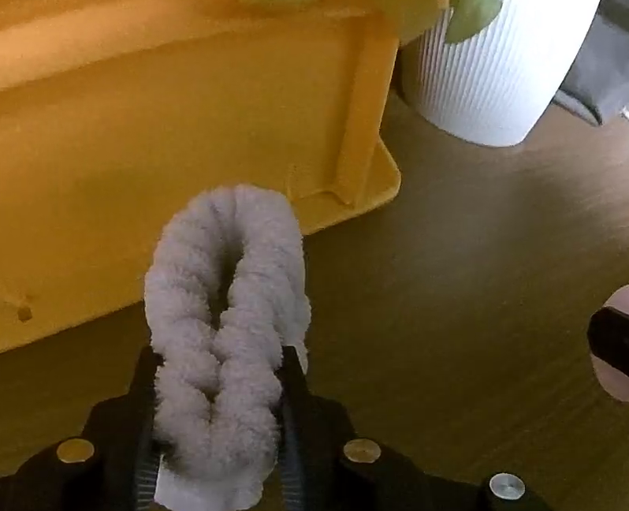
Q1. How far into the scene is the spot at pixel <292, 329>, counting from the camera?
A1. About 4.6 inches from the camera.

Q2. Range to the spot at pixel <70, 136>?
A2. That's 5.0 inches.

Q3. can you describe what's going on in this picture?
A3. a black gripper is holding a fluffy white twisted loop above a dark brown wood-look surface. a yellow-orange plastic container sits behind it, with a ribbed white pot and some grey fabric towards the top right. part of a pale object with a black band peeks in at the right edge.

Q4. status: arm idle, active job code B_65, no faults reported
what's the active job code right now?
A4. it's B_65

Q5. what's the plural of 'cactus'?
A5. cacti or cactuses

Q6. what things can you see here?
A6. there's a fluffy white loop, a black gripper, a yellow-orange plastic container, a ribbed white pot, a bit of green leaf, some grey fabric and a pale object with a black band.

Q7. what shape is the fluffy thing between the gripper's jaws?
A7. it's bent into a long narrow loop with a twisted, rope-like look.

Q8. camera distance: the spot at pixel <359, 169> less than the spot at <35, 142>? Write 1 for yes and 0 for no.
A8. 0

